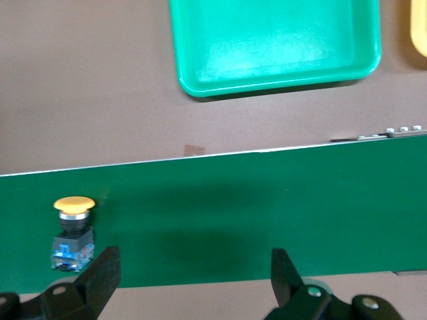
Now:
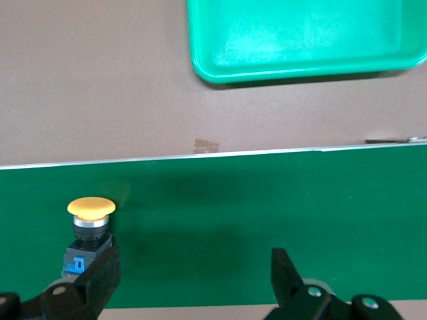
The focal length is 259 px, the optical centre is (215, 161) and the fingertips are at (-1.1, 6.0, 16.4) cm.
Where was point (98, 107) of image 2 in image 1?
[101, 120]
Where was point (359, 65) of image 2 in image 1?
[318, 77]
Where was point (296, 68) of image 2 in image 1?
[267, 81]
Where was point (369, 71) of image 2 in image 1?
[329, 81]
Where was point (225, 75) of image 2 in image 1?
[207, 90]
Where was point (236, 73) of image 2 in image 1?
[216, 88]
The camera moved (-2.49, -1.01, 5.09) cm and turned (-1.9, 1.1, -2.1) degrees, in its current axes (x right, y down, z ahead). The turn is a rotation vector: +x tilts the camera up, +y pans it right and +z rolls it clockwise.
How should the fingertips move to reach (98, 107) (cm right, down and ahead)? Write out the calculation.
Same point in image 1: (101, 120)
Lens distortion: small
Corrected for the turn = (101, 120) rotated by (1.9, -1.1, 2.1) degrees = (96, 106)
Disparity in x = 96 - 98 = -2 px, too small to triangulate
Depth by eye ≈ 30.9 cm
Right of the camera ≈ -14.1 cm
Down from the camera ≈ -6.5 cm
Offset = (right, down, depth) - fingertips = (-14.1, -6.5, 30.9) - (-1.1, 6.0, 16.4) = (-13.0, -12.5, 14.5) cm
Would the fingertips close on that exact spot? no
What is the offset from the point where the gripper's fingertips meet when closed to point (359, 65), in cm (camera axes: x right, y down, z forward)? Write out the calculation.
Same point in image 1: (318, 77)
Lens distortion: small
Corrected for the turn = (318, 77) rotated by (1.9, -1.1, 2.1) degrees = (317, 72)
Disparity in x = 317 - 359 = -42 px
Pixels from centre = 317 - 215 = 102 px
Depth = (focal length · move right - pixels from centre · move ahead) / disparity = (259 · (-2.49) - 102 · 5.09) / (-42) = (-644.91 - 519.18) / (-42) = -1164.09 / (-42) = 27.7 cm
Right of the camera ≈ 15.6 cm
Down from the camera ≈ -10.3 cm
Offset = (right, down, depth) - fingertips = (15.6, -10.3, 27.7) - (-1.1, 6.0, 16.4) = (16.7, -16.3, 11.3) cm
Would the fingertips close on that exact spot? no
